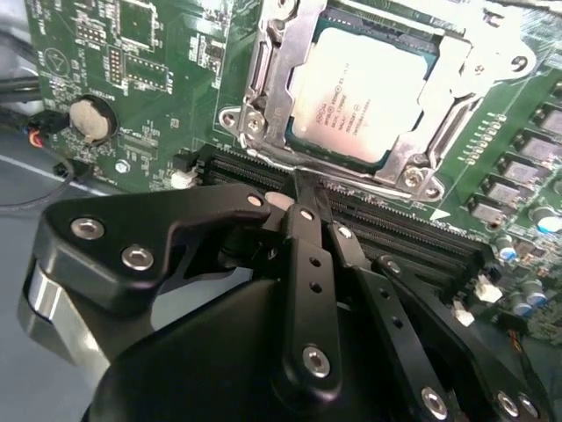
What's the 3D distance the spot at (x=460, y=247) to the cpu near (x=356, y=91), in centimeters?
Approximately 9.1 cm

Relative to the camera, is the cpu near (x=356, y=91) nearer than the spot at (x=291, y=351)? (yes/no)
No

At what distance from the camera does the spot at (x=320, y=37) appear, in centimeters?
Approximately 12.1 cm

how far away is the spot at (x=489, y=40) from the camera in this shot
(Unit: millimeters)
Approximately 114 mm

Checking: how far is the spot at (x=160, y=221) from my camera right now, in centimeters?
Approximately 8.3 cm

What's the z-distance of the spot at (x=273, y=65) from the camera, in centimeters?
Approximately 13.1 cm

